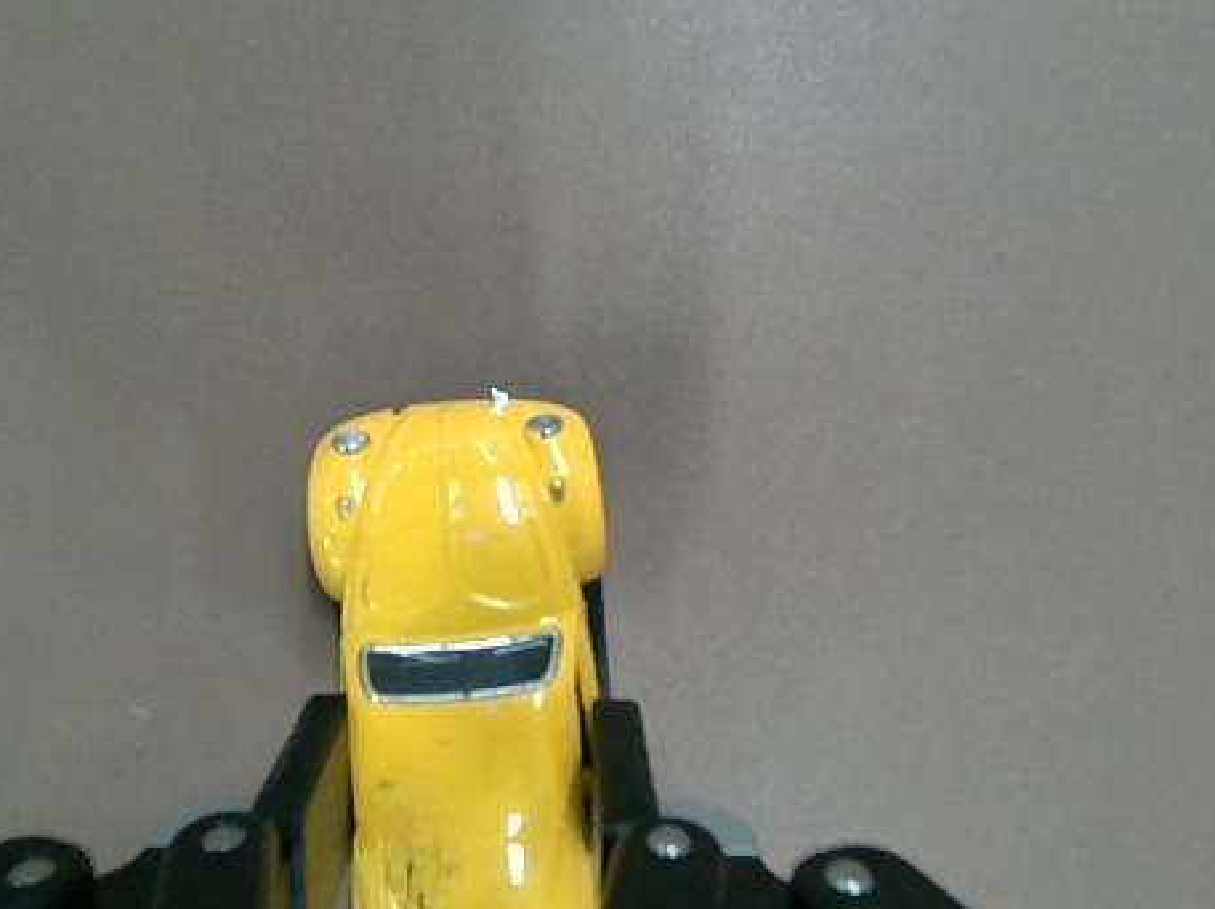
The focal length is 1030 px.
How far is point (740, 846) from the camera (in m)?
0.171
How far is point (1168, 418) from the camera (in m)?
0.178
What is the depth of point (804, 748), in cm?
17.9
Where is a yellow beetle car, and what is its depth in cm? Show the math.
Pixel: (453, 511)
Opposite edges: (349, 721), (597, 693)
Size in pixels = sqrt((597 - 349)**2 + (721 - 693)**2) = 250 px
True size ~ 3.6 cm
Distance from the camera = focal length * true size / size in pixels = 1030 * 3.6 / 250 = 14.8 cm
